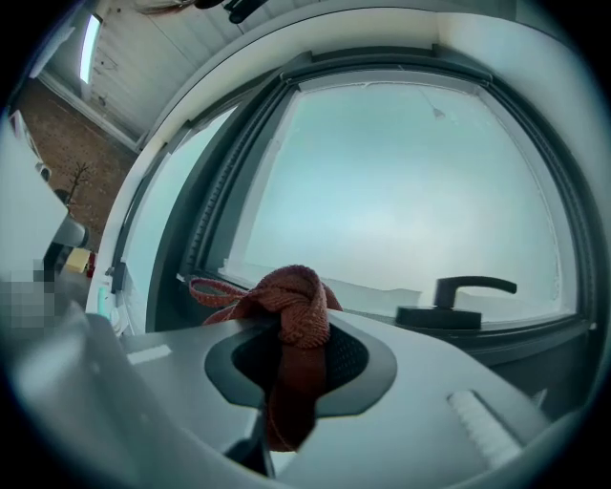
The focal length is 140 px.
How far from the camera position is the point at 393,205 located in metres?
0.21

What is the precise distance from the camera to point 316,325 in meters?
0.07

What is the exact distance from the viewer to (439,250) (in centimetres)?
16.6

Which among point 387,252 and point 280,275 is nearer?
point 280,275

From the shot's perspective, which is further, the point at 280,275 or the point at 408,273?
the point at 408,273

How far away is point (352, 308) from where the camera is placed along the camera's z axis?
0.19 metres

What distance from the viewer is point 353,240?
21.9 cm

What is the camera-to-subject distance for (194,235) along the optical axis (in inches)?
9.28

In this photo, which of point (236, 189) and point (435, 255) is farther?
point (236, 189)

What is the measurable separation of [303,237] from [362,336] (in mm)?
202

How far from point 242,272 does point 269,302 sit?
9.02 inches

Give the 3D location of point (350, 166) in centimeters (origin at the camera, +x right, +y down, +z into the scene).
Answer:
(9.1, -14.4, 26.3)

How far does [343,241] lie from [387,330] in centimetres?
16.9

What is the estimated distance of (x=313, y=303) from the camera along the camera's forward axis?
73 mm

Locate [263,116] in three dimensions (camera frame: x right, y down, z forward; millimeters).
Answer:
(-123, -356, 339)

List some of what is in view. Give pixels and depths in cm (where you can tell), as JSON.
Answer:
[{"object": "handle", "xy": [446, 292]}, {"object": "knotted cloth", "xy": [286, 291], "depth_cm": 7.9}]

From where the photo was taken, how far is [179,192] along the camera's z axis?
272mm

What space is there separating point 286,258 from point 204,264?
0.542 feet
